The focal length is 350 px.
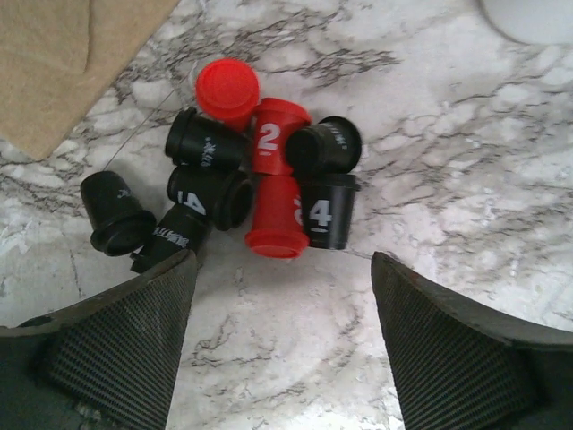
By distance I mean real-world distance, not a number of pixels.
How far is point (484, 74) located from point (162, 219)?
23.7 centimetres

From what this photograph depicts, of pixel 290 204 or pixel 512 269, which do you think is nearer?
pixel 290 204

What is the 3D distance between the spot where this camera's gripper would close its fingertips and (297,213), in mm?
54

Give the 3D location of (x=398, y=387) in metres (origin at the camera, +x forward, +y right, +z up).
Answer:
(0.110, 0.036, -0.054)

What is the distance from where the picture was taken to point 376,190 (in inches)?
8.97

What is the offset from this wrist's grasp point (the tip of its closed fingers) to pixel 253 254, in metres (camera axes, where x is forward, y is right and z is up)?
(0.068, -0.014, -0.006)

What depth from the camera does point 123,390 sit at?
8.4 centimetres

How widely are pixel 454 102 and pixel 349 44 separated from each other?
83mm

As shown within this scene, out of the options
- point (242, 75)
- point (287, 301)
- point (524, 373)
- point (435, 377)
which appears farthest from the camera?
point (287, 301)

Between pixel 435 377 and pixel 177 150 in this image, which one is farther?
pixel 177 150

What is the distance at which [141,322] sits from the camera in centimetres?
9.4

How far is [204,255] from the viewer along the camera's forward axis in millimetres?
217

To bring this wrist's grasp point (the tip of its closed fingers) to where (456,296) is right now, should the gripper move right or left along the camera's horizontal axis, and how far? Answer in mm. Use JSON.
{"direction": "right", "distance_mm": 53}

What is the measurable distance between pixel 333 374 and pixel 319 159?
127 mm

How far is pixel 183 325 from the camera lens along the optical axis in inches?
5.16

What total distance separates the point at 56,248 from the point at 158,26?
0.525 feet

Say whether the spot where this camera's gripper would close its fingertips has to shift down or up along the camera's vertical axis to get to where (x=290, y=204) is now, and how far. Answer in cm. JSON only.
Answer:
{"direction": "up", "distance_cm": 2.4}

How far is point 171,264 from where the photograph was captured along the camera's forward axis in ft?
0.407

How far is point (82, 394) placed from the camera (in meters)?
0.069

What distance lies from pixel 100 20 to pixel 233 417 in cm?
26.2

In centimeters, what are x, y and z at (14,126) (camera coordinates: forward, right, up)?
(21.6, -16.9, 5.6)

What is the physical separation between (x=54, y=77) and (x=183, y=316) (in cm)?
18.8

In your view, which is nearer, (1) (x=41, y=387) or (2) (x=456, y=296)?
(1) (x=41, y=387)

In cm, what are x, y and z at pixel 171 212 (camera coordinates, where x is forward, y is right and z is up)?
(19.8, -6.5, 0.2)

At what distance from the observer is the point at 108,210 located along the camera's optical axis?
0.620 ft

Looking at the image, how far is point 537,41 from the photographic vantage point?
239 millimetres

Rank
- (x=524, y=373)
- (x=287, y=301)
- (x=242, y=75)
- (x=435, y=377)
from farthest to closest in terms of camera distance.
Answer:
(x=287, y=301)
(x=242, y=75)
(x=435, y=377)
(x=524, y=373)
